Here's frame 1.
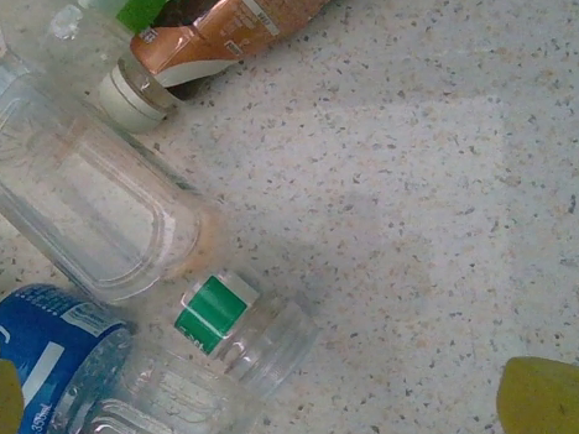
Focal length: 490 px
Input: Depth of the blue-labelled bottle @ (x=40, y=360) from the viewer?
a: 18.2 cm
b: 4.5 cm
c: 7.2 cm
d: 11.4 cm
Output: a
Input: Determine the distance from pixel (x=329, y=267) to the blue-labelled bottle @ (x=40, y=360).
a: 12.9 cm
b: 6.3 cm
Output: a
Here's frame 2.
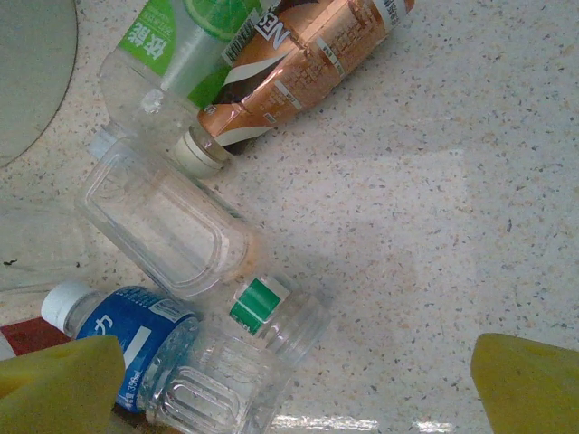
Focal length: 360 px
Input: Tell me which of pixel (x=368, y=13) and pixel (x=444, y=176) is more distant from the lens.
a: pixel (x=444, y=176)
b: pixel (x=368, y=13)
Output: a
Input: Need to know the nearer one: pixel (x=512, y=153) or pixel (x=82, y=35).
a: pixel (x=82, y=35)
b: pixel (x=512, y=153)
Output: b
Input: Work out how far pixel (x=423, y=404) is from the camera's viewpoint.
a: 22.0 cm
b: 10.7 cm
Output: a
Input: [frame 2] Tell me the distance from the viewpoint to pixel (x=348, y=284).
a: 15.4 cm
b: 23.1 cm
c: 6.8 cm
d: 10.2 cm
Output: b
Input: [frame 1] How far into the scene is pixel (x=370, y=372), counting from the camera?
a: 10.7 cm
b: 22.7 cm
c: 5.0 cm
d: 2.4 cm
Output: b
